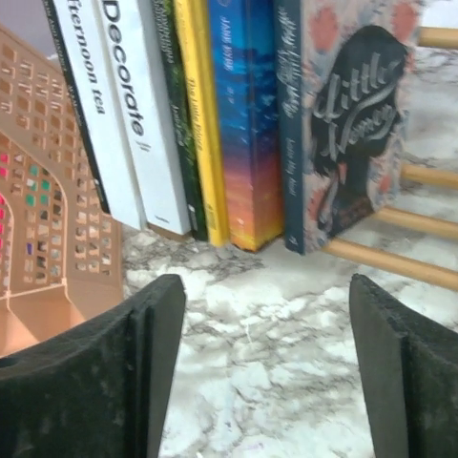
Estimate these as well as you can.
[request] Told to pick the object farther left in the photo, which should the robot choose: the floral book at (346, 40) or the dark green book at (183, 131)?
[reply] The dark green book.
[request] A tray lid slides in from the camera's right side. Which is hidden first: the floral book at (346, 40) or the yellow book at (192, 52)?
[reply] The floral book.
